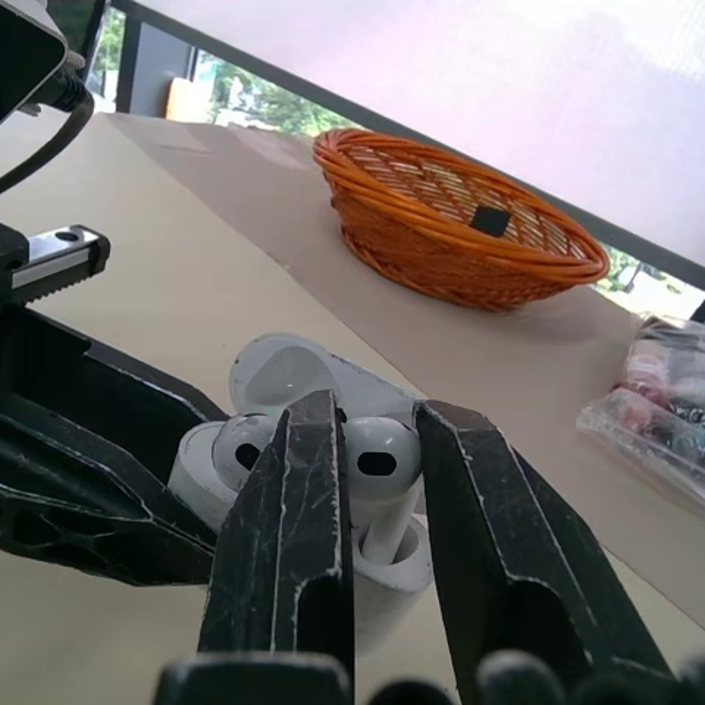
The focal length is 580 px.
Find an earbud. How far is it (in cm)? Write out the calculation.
Location: (240, 444)
Edges: (219, 478), (258, 414)
Size in pixels = √((258 - 219)² + (478 - 414)²) = 75 px
Actual size ≈ 1.3 cm
Depth = focal length × actual size / size in pixels = 580 × 1.3 / 75 = 10.1 cm
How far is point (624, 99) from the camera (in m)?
0.70
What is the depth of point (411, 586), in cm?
10.1
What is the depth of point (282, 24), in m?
0.92
